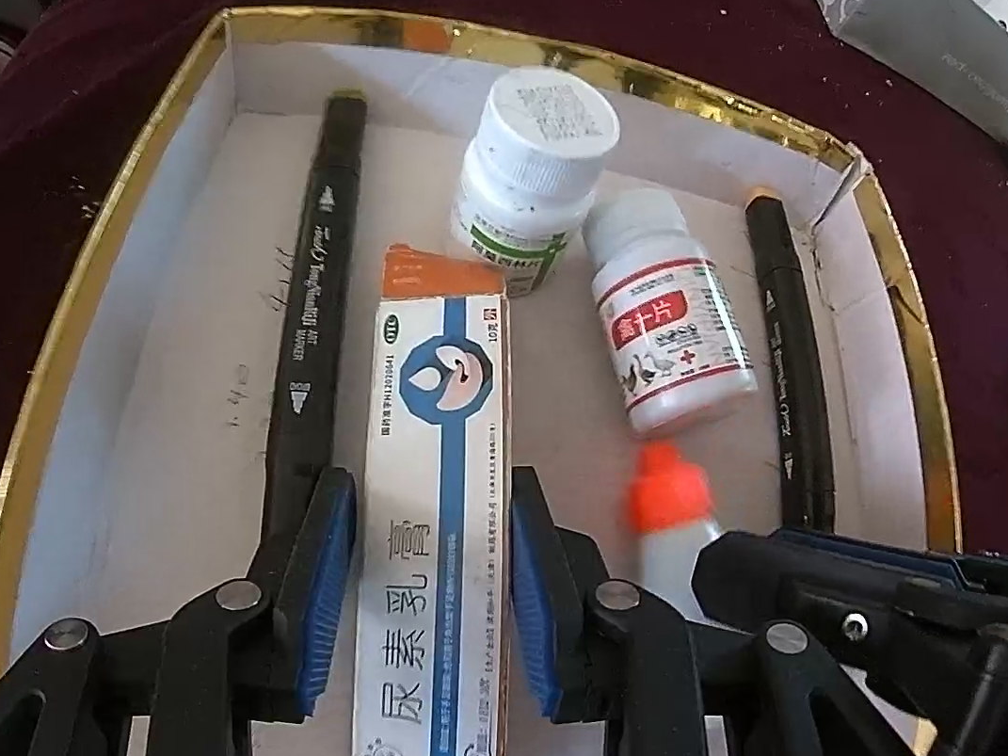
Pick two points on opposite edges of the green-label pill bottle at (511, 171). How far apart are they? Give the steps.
Actual size ≈ 3.1 cm
Edges: (464, 153), (592, 204)
Apparent size = √((592 − 464)² + (204 − 153)²) = 138 px
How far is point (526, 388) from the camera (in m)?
0.142
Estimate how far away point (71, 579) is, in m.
0.105
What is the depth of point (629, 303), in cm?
12.8
